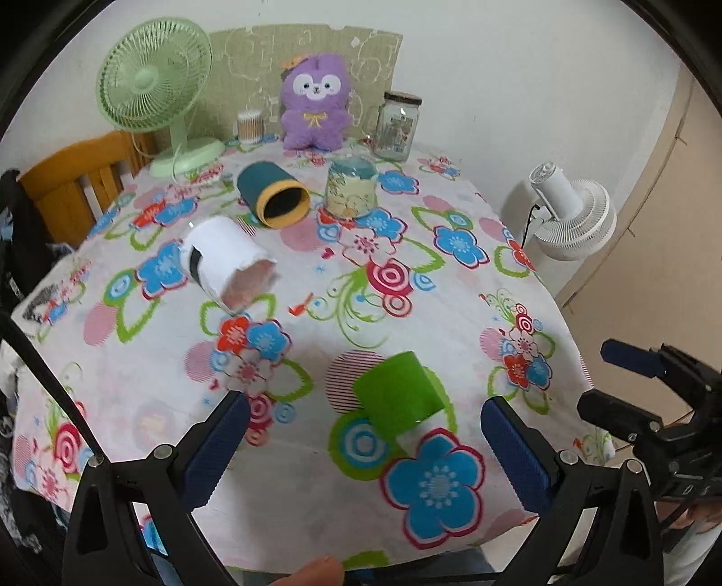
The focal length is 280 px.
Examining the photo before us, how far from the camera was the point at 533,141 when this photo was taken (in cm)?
58.3

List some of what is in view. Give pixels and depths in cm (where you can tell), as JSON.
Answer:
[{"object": "table", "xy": [451, 288], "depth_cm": 29.7}, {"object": "patterned cup", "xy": [351, 189], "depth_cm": 30.6}, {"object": "purple plush toy", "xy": [315, 102], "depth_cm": 40.5}, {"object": "glass jar", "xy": [400, 123]}, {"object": "white paper-wrapped cup", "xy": [227, 264], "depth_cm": 19.2}, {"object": "white fan", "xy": [571, 211], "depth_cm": 55.6}]

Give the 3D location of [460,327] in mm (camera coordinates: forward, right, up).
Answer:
(266, 96, -13)

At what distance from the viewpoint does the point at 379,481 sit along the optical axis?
0.567 feet

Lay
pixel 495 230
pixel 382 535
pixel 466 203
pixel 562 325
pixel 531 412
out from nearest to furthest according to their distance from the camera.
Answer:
pixel 382 535 → pixel 531 412 → pixel 562 325 → pixel 495 230 → pixel 466 203

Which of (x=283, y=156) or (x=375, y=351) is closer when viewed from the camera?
(x=375, y=351)

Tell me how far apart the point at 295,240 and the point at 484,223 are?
0.298 meters

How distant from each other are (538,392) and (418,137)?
626mm

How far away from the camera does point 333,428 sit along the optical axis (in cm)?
19.3

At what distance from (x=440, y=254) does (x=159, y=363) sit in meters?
0.329

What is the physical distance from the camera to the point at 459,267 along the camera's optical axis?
321 millimetres

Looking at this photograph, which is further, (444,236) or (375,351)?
(444,236)

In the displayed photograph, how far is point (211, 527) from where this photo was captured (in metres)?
0.129

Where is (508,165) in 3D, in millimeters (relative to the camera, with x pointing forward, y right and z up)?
(654, 427, 441)

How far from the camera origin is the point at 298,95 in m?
0.398

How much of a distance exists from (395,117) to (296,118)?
18.8 centimetres

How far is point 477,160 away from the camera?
640 millimetres

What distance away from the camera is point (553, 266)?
1.006 meters
